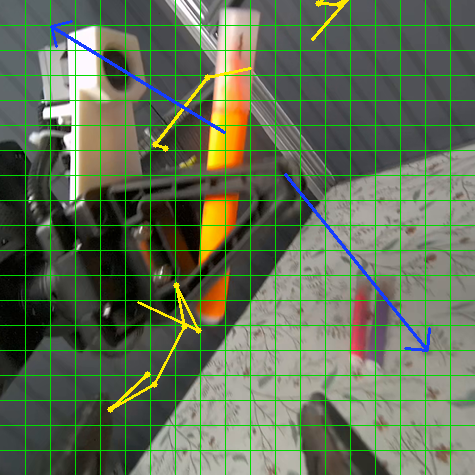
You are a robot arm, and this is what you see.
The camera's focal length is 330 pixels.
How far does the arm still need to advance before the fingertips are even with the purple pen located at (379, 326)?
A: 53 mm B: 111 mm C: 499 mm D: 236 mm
D: 236 mm
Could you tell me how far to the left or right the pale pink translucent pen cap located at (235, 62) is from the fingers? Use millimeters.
Right 13 mm.
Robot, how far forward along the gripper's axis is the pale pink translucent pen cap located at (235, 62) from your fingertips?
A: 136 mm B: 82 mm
B: 82 mm
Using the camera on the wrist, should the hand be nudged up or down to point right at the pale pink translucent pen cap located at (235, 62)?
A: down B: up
B: up
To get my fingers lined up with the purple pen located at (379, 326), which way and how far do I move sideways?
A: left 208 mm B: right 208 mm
B: right 208 mm
